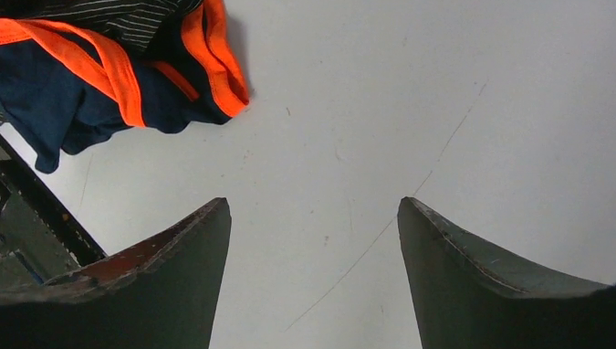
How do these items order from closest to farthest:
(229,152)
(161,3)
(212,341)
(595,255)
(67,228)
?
1. (595,255)
2. (161,3)
3. (229,152)
4. (212,341)
5. (67,228)

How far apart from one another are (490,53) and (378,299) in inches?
8.06

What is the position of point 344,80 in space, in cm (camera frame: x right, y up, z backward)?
(2.9, 7.3, -30.4)

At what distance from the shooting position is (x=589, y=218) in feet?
0.859

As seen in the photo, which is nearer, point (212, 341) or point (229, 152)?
point (229, 152)

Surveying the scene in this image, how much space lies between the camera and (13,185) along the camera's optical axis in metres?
0.440

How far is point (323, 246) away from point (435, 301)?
22.8 centimetres

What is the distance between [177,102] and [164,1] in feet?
0.258

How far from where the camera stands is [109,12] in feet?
0.957

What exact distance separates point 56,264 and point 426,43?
1.441 ft

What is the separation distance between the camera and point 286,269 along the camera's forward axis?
13.51 inches

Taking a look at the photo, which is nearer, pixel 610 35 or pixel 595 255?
pixel 610 35

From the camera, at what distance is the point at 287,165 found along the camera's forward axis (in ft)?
1.083

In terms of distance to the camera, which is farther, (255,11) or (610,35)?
(255,11)

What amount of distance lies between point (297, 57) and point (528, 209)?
0.207 m

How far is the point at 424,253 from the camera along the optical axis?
113mm

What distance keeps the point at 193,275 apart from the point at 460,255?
0.067m

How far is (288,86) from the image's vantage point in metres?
0.319

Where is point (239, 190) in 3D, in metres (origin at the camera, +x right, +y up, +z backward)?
(-0.060, -0.014, -0.348)

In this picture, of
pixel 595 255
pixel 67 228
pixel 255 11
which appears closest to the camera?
pixel 595 255

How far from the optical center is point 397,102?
29.3cm

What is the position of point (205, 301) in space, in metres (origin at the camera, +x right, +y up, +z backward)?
(-0.030, -0.037, -0.116)

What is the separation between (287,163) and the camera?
330mm
